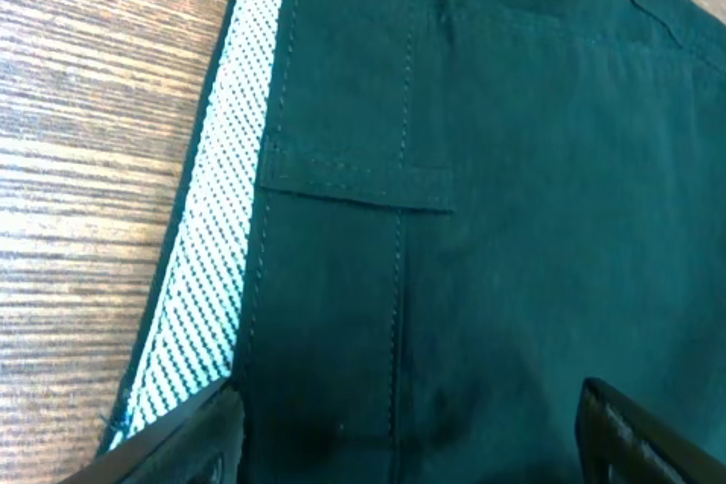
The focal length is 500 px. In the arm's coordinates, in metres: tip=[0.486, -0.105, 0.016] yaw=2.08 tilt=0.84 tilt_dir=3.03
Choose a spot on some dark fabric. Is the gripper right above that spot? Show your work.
Dark fabric: at (631, 240)
Going straight down, the gripper lands at: (353, 388)
Error right in the image ≈ 0.112 m
Error up in the image ≈ 0.046 m
Image right, in the arm's axes = (cos(yaw), sin(yaw)) = (cos(2.08), sin(2.08)) = (-0.487, 0.873)
Image up, in the arm's axes = (-sin(yaw), cos(yaw)) = (-0.873, -0.487)
Move = error right × image right + error up × image up = 0.112 × (-0.487, 0.873) + 0.046 × (-0.873, -0.487) = (-0.095, 0.075) m
Goal = tip + move = (0.486, -0.105) + (-0.095, 0.075) = (0.391, -0.030) m
Length of the move = √((-0.095)² + 0.075²) = 0.121 m
Lined up (within 0.02 m)? 0.121 ≥ 0.02, so no
